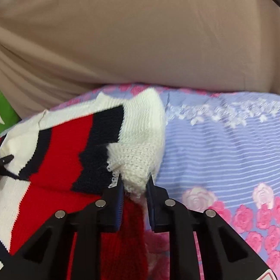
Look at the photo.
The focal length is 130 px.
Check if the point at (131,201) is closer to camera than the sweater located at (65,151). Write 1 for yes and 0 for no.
1
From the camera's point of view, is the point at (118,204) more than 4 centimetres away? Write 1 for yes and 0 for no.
1
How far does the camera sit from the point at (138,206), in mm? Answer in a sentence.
Measured from the camera, the point at (138,206) is 116 millimetres away.
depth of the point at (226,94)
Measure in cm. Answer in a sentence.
From the lens, the point at (226,94) is about 21.8 centimetres away.
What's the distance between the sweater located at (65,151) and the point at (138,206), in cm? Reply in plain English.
Straight-line distance, the sweater located at (65,151) to the point at (138,206): 14.1 centimetres.
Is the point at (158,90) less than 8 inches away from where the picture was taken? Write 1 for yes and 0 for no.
0
